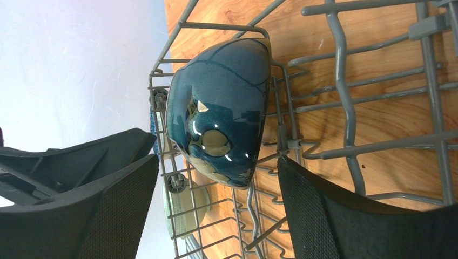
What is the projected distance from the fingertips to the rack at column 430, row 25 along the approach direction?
2.5 cm.
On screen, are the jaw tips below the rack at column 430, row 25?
Yes.
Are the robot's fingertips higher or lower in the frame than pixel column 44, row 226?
Higher.
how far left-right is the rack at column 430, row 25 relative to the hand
10.1 cm right.
